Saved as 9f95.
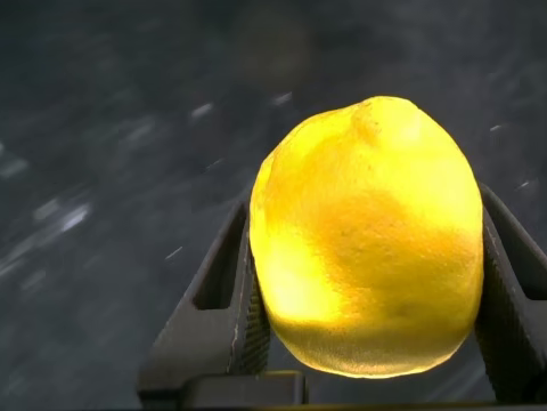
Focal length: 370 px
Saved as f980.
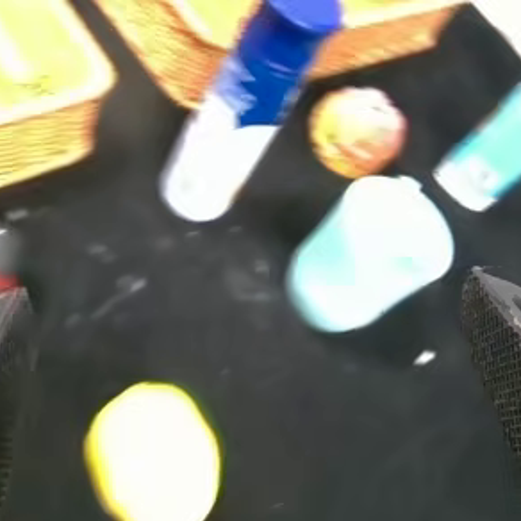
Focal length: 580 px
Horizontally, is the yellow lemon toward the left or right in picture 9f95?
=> right
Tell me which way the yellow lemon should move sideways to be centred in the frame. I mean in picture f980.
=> right
